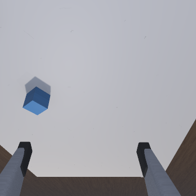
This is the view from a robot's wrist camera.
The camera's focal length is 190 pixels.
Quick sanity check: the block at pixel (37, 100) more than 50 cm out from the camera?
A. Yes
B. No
B
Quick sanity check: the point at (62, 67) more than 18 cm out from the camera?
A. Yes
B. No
A
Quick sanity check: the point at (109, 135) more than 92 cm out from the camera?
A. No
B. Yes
A
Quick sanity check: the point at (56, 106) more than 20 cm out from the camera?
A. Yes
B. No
A
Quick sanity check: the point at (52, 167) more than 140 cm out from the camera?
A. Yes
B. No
B
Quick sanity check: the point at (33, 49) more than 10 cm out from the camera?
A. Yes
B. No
A
